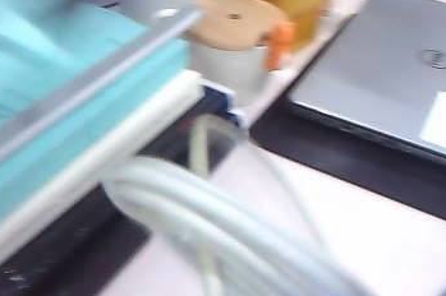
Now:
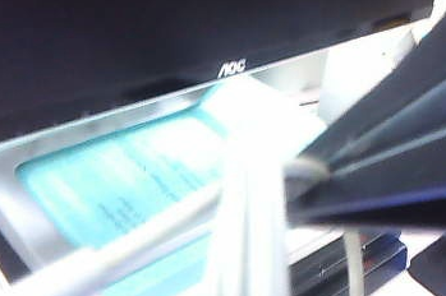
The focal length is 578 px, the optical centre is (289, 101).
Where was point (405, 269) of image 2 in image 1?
[247, 139]
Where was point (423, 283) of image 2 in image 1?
[267, 148]
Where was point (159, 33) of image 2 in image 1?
out of view
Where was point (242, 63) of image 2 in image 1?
out of view
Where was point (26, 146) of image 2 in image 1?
out of view
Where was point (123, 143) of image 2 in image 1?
out of view
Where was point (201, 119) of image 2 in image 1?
out of view
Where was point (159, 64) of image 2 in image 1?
out of view
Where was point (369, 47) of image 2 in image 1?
out of view
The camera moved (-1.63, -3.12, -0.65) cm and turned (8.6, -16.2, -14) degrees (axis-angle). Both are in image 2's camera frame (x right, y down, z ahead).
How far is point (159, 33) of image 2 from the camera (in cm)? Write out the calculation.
Match in image 1: out of view, so can't triangulate
Depth by eye ≈ 33.4 cm
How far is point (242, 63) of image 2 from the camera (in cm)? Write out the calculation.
Match in image 1: out of view, so can't triangulate
Depth by eye ≈ 40.2 cm
